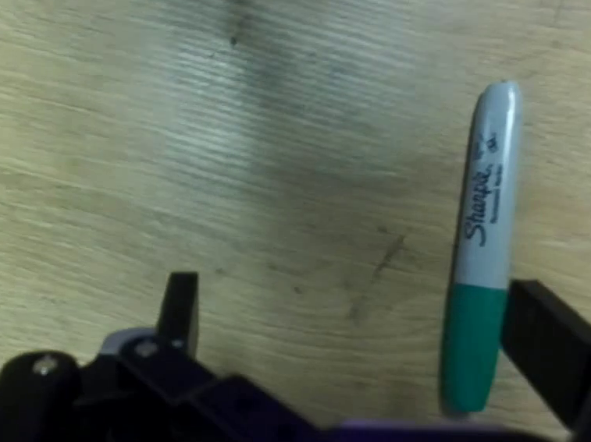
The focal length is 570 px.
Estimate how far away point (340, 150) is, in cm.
25.0
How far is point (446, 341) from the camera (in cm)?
24.0
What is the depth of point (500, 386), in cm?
24.4
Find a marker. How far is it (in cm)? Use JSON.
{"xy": [479, 287], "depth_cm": 22.9}
